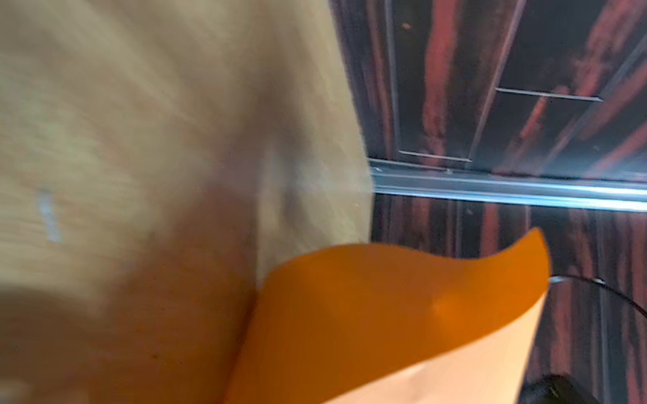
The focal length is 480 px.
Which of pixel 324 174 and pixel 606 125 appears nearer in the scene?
pixel 324 174

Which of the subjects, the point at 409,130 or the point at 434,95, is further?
the point at 409,130

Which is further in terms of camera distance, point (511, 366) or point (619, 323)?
point (619, 323)

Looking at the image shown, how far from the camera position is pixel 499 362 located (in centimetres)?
13.8

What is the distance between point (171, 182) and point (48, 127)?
0.169 ft

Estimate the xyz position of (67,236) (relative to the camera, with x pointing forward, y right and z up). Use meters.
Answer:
(0.112, -0.057, -0.007)

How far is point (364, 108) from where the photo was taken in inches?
23.95

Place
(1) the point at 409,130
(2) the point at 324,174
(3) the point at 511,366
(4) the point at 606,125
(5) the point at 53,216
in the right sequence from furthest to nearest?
(1) the point at 409,130 > (4) the point at 606,125 > (2) the point at 324,174 > (3) the point at 511,366 > (5) the point at 53,216

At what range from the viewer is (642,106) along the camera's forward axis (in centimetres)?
49.3

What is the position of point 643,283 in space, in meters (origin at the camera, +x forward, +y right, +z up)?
(0.710, 0.498, -0.118)

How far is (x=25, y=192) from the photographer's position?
0.10 m

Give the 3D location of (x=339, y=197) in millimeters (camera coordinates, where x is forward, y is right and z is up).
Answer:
(469, 19, 4)

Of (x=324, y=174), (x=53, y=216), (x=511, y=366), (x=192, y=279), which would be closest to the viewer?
(x=53, y=216)

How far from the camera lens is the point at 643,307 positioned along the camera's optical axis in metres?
0.70

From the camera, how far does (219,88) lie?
0.19 metres

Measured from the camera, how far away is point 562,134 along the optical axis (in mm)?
588

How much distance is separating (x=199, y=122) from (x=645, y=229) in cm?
79.0

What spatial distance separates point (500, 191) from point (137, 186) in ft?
2.34

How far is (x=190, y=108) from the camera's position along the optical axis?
0.540 ft

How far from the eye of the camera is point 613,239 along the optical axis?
0.73 meters

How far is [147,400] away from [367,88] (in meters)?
0.46

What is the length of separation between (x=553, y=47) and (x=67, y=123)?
43.1 cm

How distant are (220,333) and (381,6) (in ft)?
1.04
